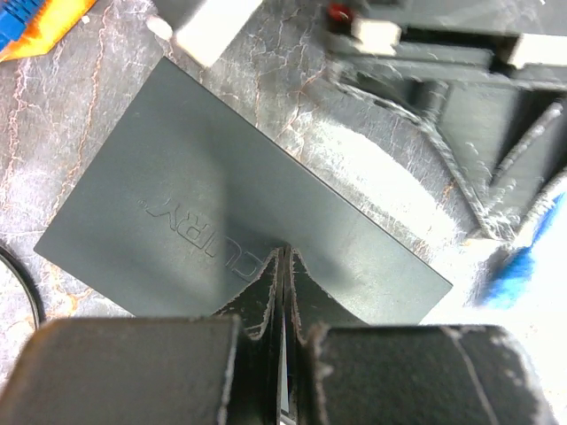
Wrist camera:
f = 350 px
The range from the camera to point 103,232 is 15.0 cm.
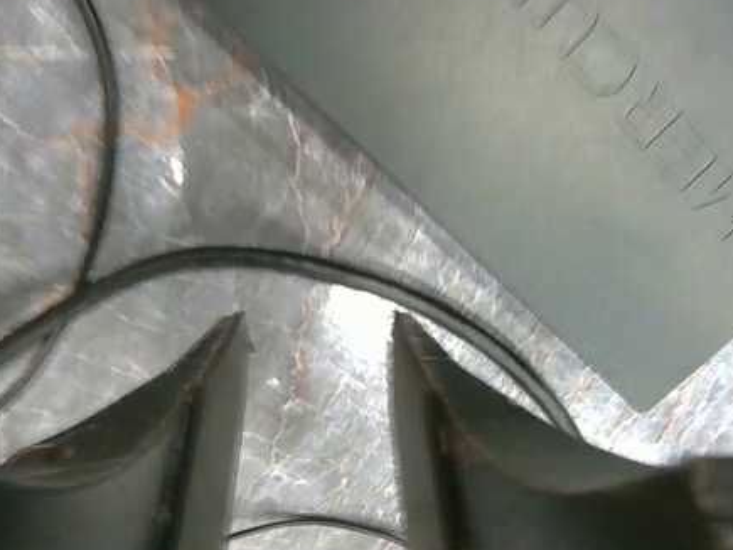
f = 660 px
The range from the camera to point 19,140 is 15.4 cm.
